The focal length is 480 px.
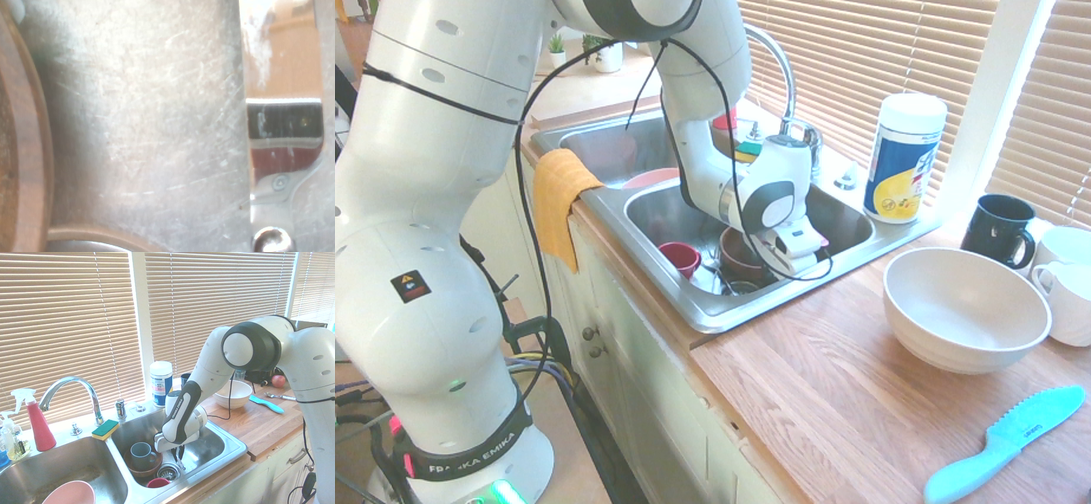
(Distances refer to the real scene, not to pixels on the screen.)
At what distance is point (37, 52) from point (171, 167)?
2.60 inches

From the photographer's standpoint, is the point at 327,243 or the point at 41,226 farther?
the point at 327,243

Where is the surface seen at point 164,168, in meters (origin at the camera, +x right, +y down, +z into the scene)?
(-0.001, 0.016, 0.182)

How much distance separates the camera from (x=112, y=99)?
18.0cm

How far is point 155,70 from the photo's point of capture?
0.590 ft

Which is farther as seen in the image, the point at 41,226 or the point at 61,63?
the point at 61,63

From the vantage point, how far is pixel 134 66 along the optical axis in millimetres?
180

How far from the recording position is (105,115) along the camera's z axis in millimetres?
181

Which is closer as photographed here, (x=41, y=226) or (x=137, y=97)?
(x=41, y=226)

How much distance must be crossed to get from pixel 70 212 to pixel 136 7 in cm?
8.0

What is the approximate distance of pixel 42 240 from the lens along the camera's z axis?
129mm

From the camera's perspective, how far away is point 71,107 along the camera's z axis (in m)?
0.18

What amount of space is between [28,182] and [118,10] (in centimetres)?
8.0

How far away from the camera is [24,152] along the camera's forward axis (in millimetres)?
126

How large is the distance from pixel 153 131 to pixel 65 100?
0.04 meters

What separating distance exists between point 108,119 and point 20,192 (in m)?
0.06

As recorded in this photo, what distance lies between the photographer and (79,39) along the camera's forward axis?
179 millimetres

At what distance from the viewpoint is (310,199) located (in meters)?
0.18

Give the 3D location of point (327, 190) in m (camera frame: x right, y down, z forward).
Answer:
(0.059, 0.024, 0.180)

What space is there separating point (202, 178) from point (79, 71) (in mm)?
61

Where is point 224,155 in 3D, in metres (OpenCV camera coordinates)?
(0.021, 0.011, 0.182)
